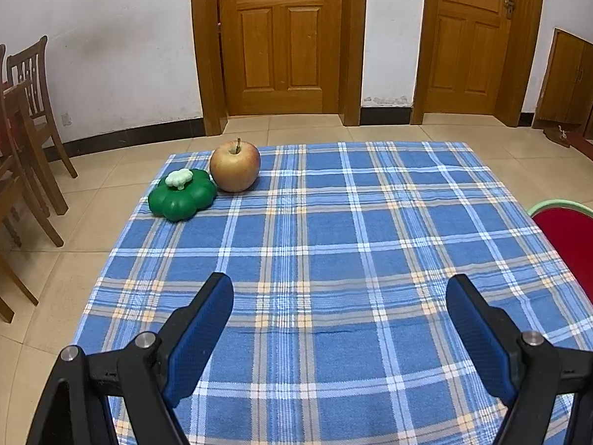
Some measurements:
Before I do anything, I need to know how wide the apple @ [234, 165] is. Give it in mm. Answer in JSON. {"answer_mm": 67}
Give me the depth of the blue plaid cloth @ [338, 390]. Give it in mm. Answer in JSON. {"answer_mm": 193}
So how far is the green pumpkin-shaped dish @ [171, 203] from the blue plaid cloth @ [338, 390]? Give it in mm. Answer in JSON. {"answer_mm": 281}
What distance is the green pumpkin-shaped dish @ [171, 203] from the camera at? Give it in mm. Answer in JSON. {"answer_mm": 329}
